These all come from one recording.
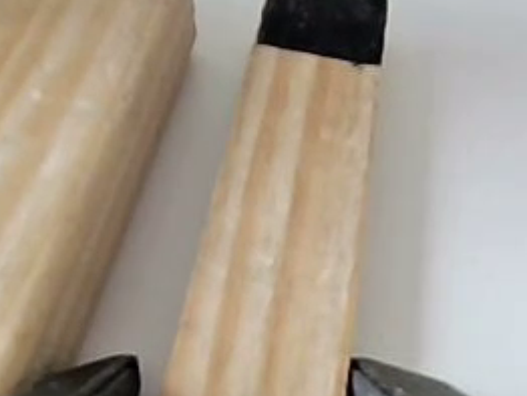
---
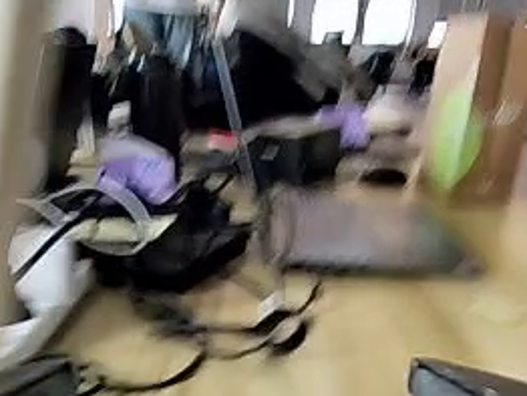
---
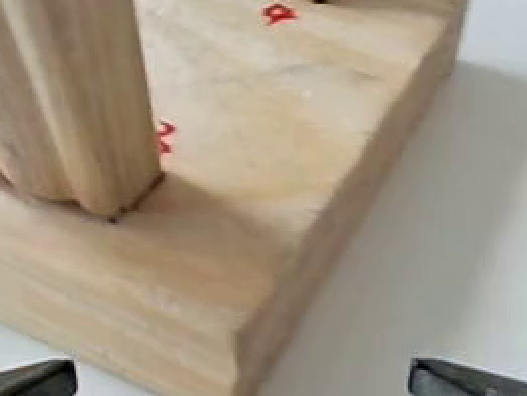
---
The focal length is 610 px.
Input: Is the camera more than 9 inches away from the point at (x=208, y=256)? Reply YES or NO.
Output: NO.
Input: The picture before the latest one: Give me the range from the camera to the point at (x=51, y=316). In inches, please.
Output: 19.5 inches.
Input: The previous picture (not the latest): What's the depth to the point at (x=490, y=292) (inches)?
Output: 25.8 inches.
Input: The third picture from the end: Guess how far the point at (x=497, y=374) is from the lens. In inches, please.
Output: 3.8 inches.
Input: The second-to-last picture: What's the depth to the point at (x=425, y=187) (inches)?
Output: 45.7 inches.
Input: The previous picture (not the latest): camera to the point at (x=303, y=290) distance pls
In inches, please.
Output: 25.1 inches.
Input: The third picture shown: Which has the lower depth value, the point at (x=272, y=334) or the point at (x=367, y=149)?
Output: The point at (x=272, y=334).
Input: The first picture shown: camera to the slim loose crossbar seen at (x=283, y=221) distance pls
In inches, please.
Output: 3.9 inches.
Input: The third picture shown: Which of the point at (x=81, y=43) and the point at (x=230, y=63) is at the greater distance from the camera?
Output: The point at (x=230, y=63).
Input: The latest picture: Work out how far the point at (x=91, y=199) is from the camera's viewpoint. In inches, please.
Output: 4.9 inches.
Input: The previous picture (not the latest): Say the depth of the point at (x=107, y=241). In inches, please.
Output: 25.4 inches.
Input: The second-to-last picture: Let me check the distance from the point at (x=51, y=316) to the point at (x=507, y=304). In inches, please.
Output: 17.6 inches.
